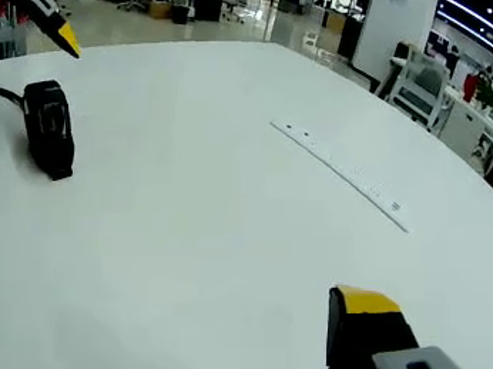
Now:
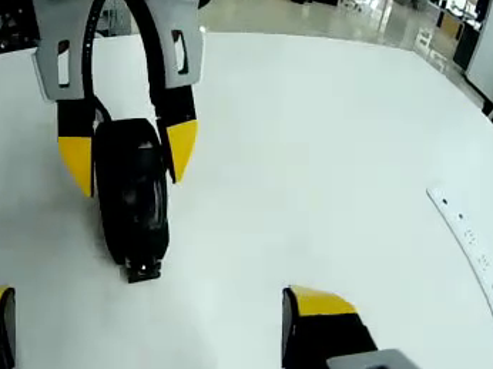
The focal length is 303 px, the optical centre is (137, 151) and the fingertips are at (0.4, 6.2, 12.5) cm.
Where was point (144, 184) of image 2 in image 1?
[56, 107]
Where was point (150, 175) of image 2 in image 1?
[58, 102]
